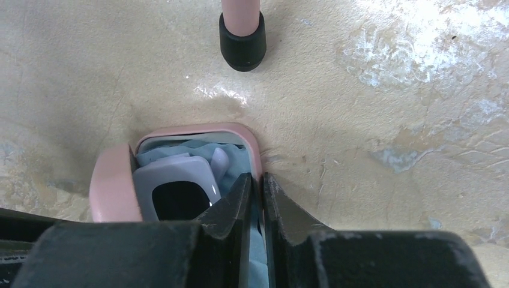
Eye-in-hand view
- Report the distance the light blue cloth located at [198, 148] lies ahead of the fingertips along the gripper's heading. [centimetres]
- about 1.4 cm
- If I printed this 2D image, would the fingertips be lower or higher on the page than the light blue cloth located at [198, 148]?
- lower
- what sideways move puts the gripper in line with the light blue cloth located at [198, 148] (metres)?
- 0.031 m left
